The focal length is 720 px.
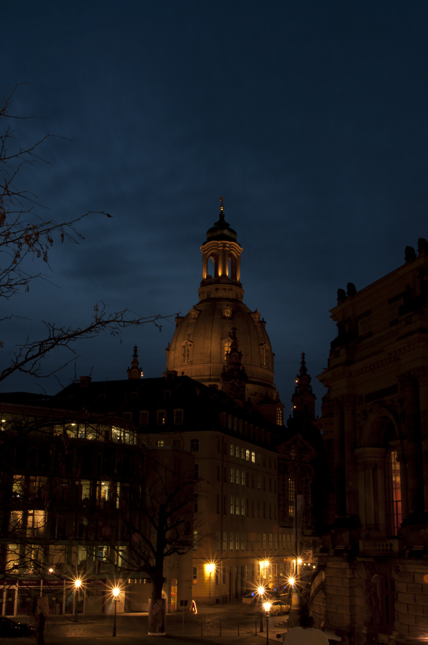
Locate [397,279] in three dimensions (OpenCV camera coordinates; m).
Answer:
(11.14, -2.59, 43.44)

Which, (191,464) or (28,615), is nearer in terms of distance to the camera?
(28,615)

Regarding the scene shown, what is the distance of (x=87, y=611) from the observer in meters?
59.1

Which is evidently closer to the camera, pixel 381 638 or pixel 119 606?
pixel 381 638

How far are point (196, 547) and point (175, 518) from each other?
778 inches

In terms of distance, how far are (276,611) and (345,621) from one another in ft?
81.7

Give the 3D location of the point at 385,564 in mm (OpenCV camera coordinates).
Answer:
(9617, 13588, 40250)

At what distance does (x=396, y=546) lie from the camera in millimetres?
40625

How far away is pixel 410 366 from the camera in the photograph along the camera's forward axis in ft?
132

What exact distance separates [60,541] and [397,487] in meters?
26.7

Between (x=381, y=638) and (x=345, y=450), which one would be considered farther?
(x=345, y=450)

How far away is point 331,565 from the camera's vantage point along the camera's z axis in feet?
145

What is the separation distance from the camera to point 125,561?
62750mm

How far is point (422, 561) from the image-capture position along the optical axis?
36.2 m

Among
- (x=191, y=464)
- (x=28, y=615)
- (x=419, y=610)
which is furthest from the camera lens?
(x=191, y=464)

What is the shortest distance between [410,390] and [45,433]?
3223 centimetres

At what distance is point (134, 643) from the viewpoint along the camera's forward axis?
40.4m

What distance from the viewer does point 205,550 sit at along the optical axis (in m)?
79.1

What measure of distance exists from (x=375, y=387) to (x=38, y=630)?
25.0 meters

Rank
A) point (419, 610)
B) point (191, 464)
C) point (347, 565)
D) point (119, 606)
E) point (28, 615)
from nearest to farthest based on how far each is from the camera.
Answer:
1. point (419, 610)
2. point (347, 565)
3. point (28, 615)
4. point (119, 606)
5. point (191, 464)

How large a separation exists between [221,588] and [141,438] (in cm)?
7408

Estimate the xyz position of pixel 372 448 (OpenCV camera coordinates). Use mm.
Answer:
(10104, 7996, 45625)

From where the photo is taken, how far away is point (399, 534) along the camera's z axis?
41.7 metres
